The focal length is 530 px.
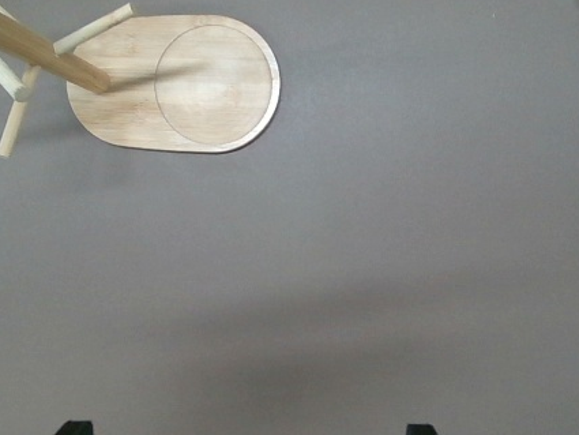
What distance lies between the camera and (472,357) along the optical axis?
552mm

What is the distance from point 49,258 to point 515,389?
0.51 m

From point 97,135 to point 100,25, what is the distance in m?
0.16

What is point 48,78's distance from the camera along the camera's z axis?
545mm

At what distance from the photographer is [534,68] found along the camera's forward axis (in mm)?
532

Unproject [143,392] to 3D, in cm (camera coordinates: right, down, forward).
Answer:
(-15.8, 18.9, 56.3)

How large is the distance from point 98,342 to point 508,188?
1.509ft

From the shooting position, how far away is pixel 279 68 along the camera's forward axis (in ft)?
1.77

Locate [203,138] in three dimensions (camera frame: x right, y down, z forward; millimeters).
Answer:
(-87, -80, 536)

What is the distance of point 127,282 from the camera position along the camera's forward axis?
55.6 cm

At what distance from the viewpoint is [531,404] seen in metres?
0.55

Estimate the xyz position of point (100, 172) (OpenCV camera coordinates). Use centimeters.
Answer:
(-19.8, -4.7, 55.0)

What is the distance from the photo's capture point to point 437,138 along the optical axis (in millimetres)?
539

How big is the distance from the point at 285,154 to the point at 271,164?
0.056 ft

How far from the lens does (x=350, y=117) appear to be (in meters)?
0.54

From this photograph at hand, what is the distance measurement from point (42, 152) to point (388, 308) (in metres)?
0.40

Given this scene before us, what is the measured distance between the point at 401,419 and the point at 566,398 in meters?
0.17

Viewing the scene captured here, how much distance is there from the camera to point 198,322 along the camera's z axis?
0.56m
